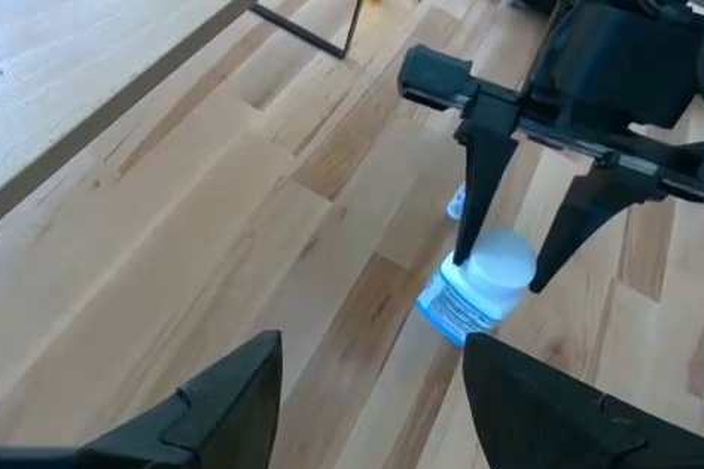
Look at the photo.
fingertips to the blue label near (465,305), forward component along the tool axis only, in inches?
About 6.9 in along the axis.
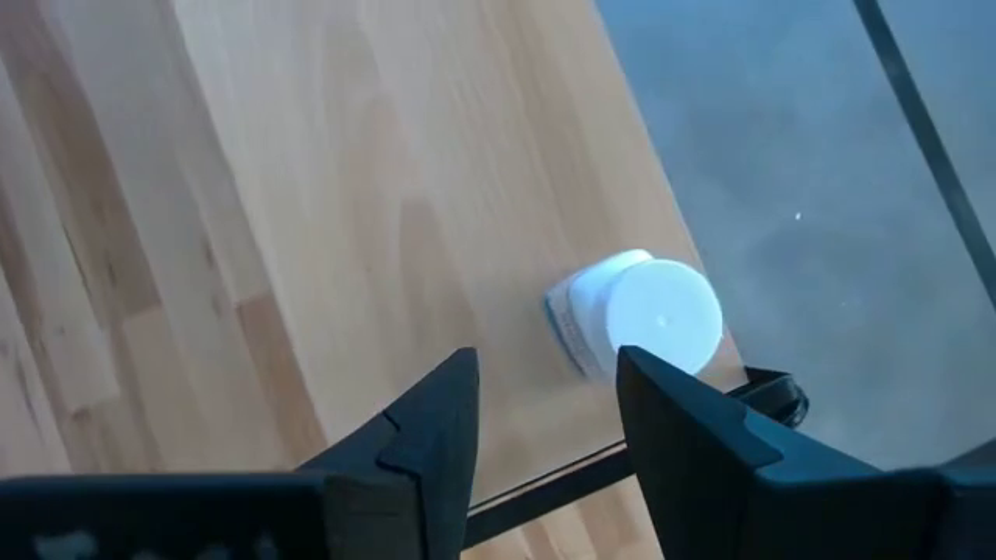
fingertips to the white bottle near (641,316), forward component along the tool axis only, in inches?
About 1.9 in along the axis.
